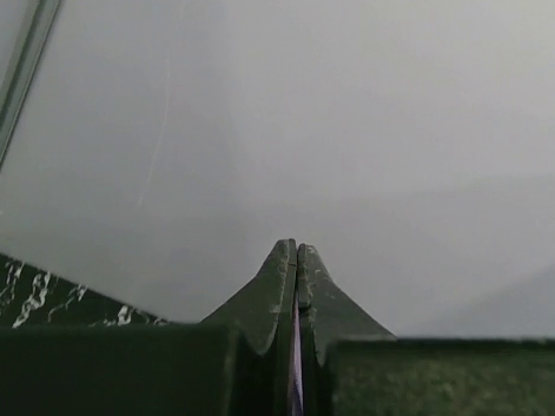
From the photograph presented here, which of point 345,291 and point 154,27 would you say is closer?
point 154,27

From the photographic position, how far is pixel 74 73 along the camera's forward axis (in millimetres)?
700

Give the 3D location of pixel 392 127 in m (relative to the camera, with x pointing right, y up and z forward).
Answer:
(0.190, 0.131, 0.739)

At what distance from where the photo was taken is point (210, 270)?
899 mm

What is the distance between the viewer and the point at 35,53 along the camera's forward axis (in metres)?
0.668

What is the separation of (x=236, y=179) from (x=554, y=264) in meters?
0.652

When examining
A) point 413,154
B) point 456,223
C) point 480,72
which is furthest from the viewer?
point 456,223

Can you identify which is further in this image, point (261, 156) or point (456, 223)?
point (456, 223)

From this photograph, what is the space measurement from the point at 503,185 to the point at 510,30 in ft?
0.888

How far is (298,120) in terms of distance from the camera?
734mm

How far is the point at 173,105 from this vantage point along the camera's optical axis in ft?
2.375

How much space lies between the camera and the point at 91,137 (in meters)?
0.754

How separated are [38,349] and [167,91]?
2.359 ft

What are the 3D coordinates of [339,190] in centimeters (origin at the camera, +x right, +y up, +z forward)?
(11.0, 3.1, 80.1)

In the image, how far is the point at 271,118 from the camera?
733 mm

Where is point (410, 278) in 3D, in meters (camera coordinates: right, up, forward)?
(0.267, -0.141, 0.908)

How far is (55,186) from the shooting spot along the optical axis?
80.3 centimetres

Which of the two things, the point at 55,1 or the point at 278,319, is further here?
the point at 55,1

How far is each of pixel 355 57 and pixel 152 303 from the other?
618 millimetres

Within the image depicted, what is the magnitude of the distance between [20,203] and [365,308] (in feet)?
2.225

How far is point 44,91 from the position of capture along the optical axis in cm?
71.5

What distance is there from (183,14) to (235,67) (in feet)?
0.336

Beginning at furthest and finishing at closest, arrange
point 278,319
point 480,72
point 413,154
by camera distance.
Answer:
point 413,154 > point 480,72 > point 278,319
